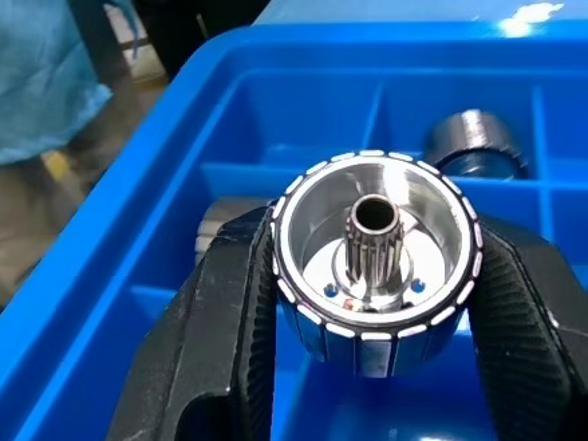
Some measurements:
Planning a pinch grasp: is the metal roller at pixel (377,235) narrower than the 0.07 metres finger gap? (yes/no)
yes
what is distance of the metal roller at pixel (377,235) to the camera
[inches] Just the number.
3
